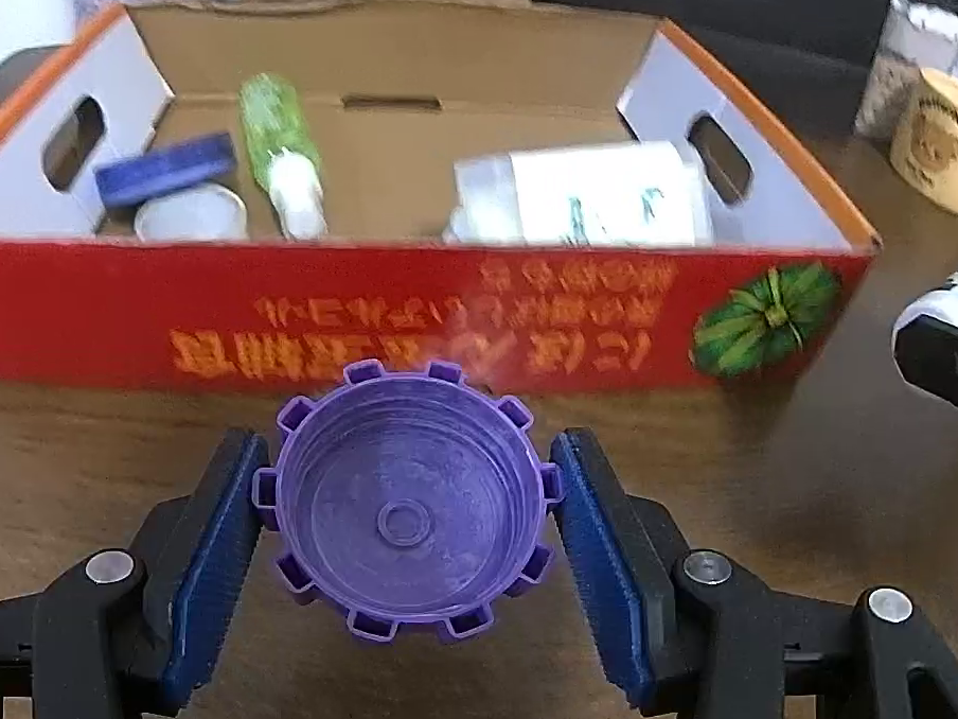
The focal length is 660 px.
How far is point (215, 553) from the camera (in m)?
0.081
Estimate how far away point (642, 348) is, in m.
0.202
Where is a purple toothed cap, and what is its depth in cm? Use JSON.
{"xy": [408, 490], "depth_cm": 10.7}
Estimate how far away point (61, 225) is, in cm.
23.9
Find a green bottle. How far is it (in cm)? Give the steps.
Position in the image: (284, 160)
Edges: (251, 168), (315, 146)
Apparent size = √((315 − 251)² + (168 − 146)²) = 68 px
Real size ≈ 3.0 cm
Distance = focal length × real size ÷ apparent size = 660 × 3.0 ÷ 68 = 29.1 cm
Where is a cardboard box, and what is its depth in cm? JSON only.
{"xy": [408, 88], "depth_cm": 37.2}
